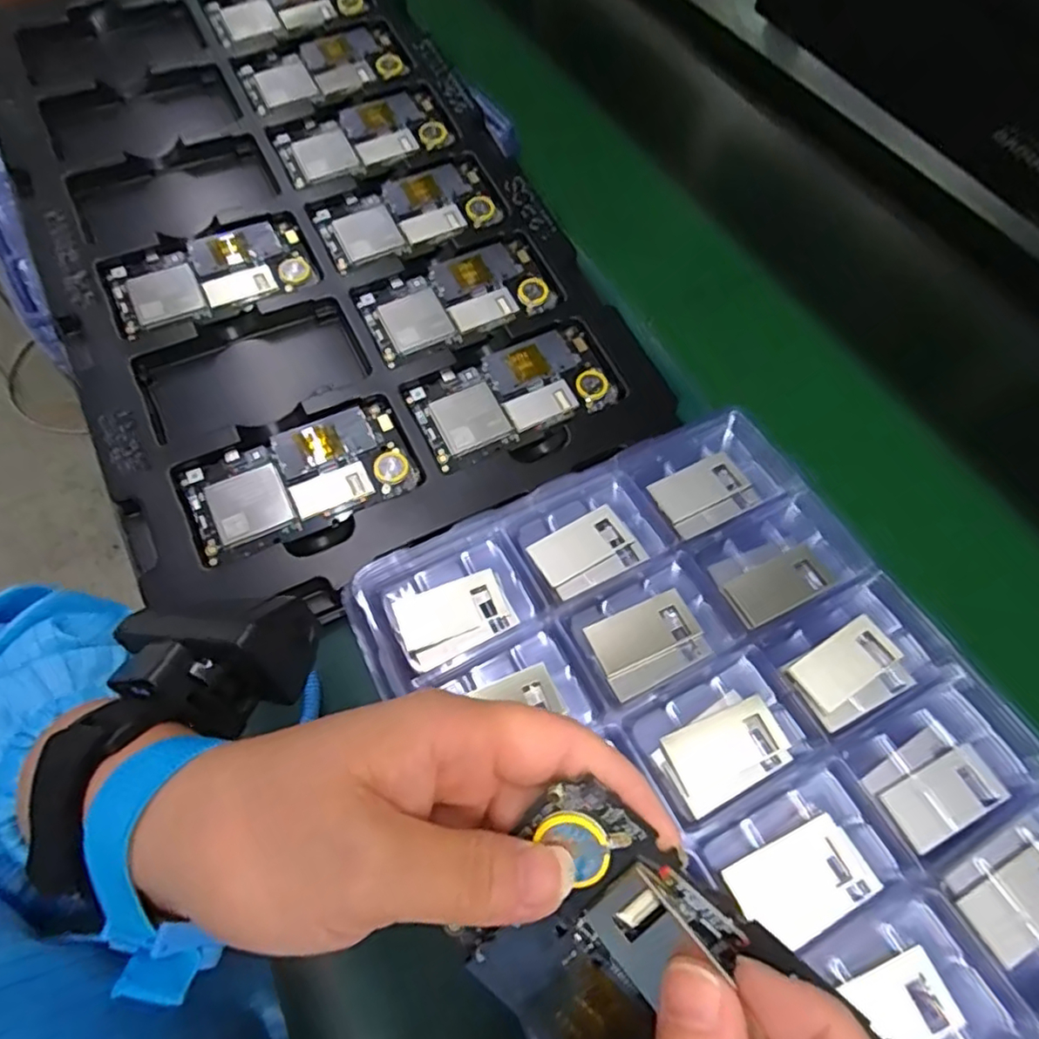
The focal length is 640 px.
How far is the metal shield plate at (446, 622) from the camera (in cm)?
26.6
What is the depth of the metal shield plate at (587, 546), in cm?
28.0
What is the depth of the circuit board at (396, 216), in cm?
46.2
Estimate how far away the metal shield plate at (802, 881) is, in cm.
21.7
